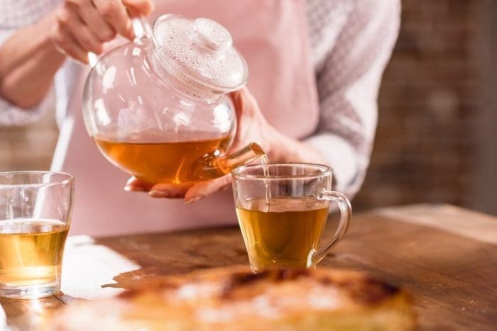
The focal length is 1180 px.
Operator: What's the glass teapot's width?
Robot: Around 15.2 cm.
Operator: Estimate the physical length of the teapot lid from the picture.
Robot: Around 9.7 cm.
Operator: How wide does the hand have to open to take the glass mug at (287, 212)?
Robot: Around 10.7 cm.
